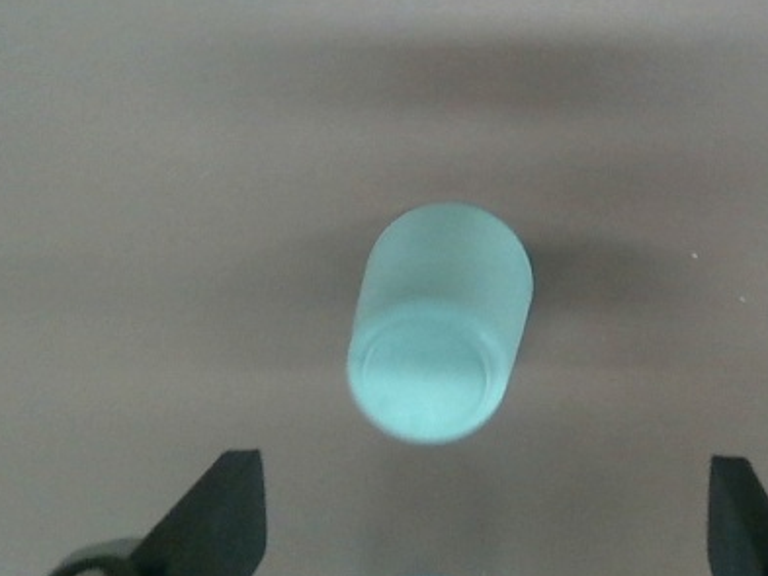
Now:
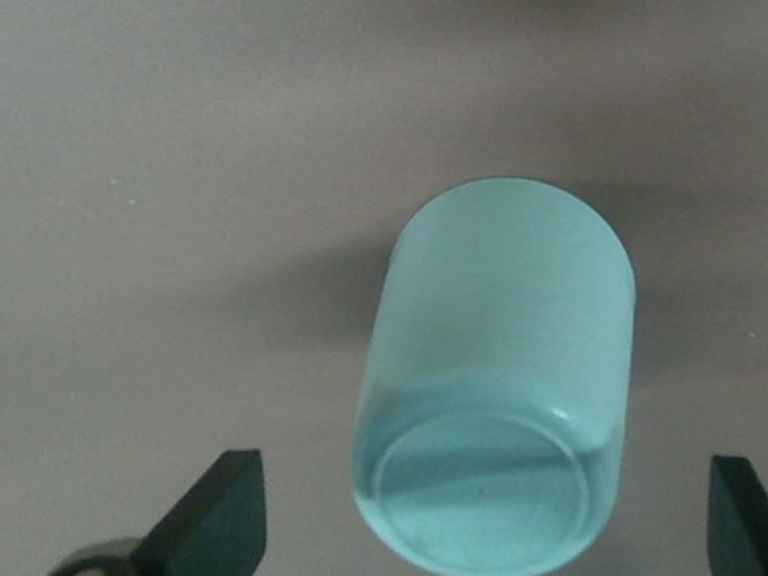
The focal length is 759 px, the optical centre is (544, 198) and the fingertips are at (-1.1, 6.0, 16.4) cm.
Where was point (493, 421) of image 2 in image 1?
[439, 329]
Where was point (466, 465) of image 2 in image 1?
[418, 357]
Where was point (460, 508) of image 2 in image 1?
[412, 382]
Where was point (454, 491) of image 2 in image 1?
[409, 371]
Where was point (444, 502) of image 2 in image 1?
[403, 377]
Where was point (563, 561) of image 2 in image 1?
[472, 427]
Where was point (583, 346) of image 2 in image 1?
[495, 300]
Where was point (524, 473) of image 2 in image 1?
[453, 365]
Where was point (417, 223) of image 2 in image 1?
[391, 228]
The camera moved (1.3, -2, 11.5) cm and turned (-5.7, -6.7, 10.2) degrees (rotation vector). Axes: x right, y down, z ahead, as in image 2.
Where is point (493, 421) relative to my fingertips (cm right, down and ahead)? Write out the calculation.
Match in image 1: (439, 329)
Lens distortion: small
Corrected for the turn = (439, 329) rotated by (5.7, 6.7, -10.2) degrees = (546, 260)
Shift in y = 260 - 421 = -161 px
Pixels from centre = 260 - 198 = 62 px
Depth = (focal length · move down - pixels from centre · move ahead) / shift = (759 · (-2) - 62 · 11.5) / (-161) = (-1518 - 713) / (-161) = -2231 / (-161) = 13.9 cm
Right of the camera = (x - centre x) · depth / focal length = (493 - 544) · 13.9 / 759 = -0.9 cm
Down from the camera = (y - centre y) · depth / focal length = (421 - 198) · 13.9 / 759 = 4.1 cm
Offset = (right, down, depth) - fingertips = (-0.9, 4.1, 13.9) - (-1.1, 6.0, 16.4) = (0.2, -1.9, -2.5) cm
Between the fingers? no
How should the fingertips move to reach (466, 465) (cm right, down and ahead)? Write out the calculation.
Match in image 1: (418, 357)
Lens distortion: small
Corrected for the turn = (418, 357) rotated by (5.7, 6.7, -10.2) degrees = (531, 290)
Shift in y = 290 - 465 = -175 px
Pixels from centre = 290 - 198 = 92 px
Depth = (focal length · move down - pixels from centre · move ahead) / shift = (759 · (-2) - 92 · 11.5) / (-175) = (-1518 - 1058) / (-175) = -2576 / (-175) = 14.7 cm
Right of the camera = (x - centre x) · depth / focal length = (466 - 544) · 14.7 / 759 = -1.5 cm
Down from the camera = (y - centre y) · depth / focal length = (465 - 198) · 14.7 / 759 = 5.2 cm
Offset = (right, down, depth) - fingertips = (-1.5, 5.2, 14.7) - (-1.1, 6.0, 16.4) = (-0.4, -0.8, -1.7) cm
Between the fingers? yes
